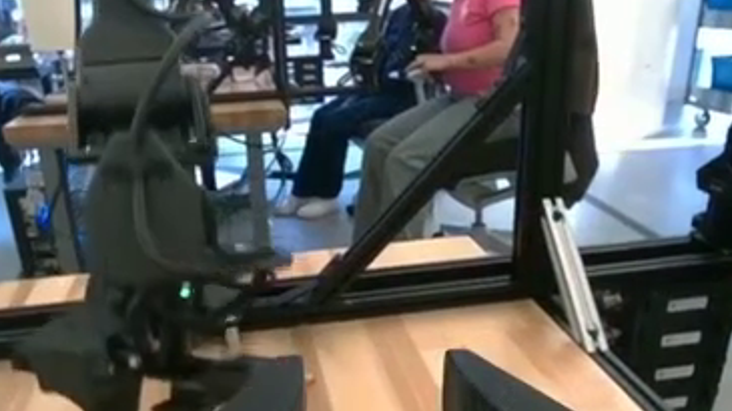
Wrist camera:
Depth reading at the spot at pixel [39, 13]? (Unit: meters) 1.881
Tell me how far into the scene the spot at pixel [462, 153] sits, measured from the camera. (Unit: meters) 0.619
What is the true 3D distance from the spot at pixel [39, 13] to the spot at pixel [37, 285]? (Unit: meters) 1.464
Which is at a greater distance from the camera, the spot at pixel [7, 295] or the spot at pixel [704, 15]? spot at pixel [704, 15]
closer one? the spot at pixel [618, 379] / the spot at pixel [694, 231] spot at pixel [618, 379]
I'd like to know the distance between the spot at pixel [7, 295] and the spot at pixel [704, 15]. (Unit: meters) 4.267
